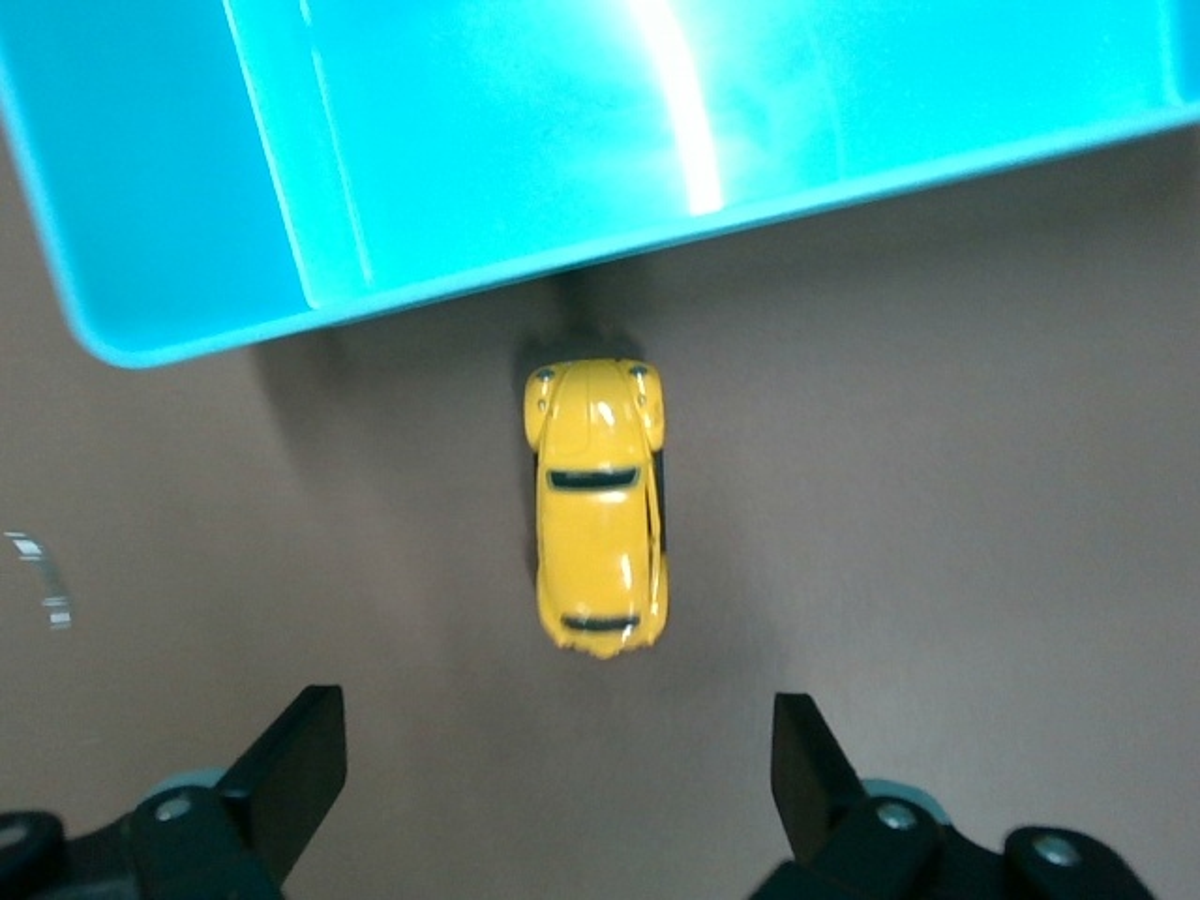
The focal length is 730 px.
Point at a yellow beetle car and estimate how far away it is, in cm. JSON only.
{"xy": [600, 505], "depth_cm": 23.5}
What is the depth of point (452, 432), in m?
0.269
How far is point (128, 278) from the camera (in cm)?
17.9
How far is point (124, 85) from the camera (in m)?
0.194
